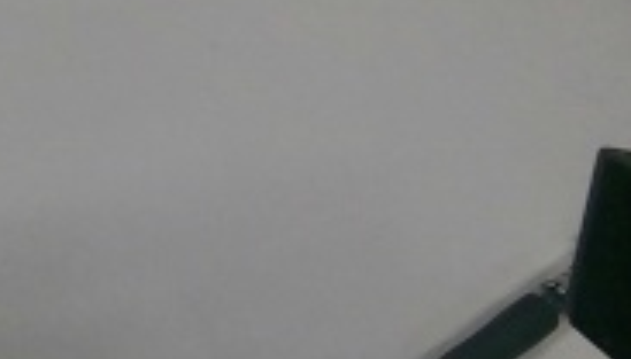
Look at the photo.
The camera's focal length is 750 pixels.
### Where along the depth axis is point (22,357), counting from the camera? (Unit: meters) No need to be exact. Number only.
0.16

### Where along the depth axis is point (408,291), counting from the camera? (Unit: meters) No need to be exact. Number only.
0.22

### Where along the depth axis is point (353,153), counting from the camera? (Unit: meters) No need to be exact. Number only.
0.24

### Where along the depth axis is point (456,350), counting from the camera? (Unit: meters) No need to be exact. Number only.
0.20

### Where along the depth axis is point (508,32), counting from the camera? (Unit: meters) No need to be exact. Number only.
0.30

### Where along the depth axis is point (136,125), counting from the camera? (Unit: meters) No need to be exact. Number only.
0.21

